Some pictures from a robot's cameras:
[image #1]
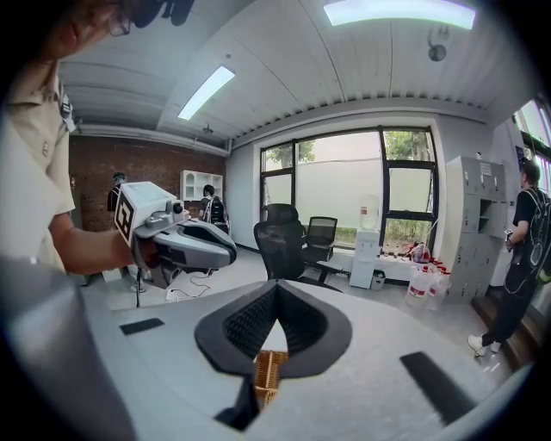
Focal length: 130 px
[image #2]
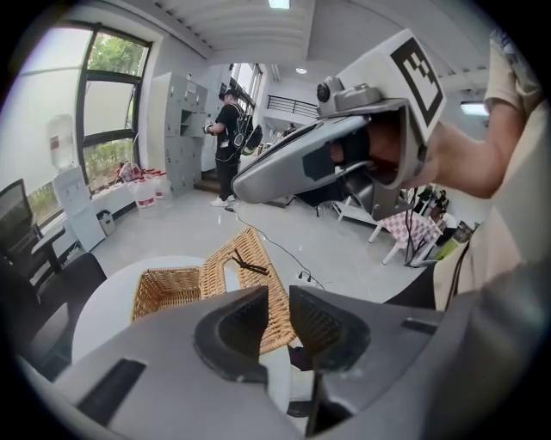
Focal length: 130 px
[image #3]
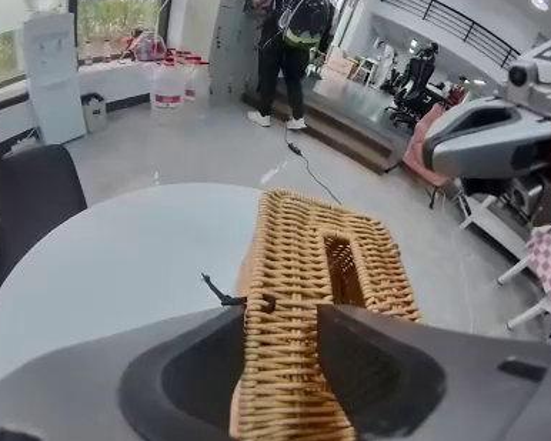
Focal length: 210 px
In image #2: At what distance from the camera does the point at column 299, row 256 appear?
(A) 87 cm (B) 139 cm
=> B
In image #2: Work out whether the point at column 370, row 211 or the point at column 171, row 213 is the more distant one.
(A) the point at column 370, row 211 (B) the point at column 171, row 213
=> B
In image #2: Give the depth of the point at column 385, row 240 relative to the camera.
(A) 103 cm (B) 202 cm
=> B
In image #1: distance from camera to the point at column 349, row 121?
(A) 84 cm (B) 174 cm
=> B
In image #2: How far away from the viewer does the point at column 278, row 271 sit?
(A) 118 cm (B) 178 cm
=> A
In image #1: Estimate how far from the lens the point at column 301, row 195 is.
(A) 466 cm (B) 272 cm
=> B
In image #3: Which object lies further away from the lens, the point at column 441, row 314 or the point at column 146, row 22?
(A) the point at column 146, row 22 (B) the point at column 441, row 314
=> A
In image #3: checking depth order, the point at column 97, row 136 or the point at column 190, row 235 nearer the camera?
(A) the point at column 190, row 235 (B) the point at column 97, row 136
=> A
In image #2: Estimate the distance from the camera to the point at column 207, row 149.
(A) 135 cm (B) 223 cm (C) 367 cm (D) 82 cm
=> B
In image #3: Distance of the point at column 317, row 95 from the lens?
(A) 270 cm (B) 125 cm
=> A
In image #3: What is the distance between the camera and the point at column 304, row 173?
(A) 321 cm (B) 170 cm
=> B
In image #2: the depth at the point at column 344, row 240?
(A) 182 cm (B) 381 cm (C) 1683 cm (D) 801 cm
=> A
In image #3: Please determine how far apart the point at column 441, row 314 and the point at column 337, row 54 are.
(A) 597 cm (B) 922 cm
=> A
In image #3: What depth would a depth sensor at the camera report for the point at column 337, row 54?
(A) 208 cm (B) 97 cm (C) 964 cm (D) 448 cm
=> D
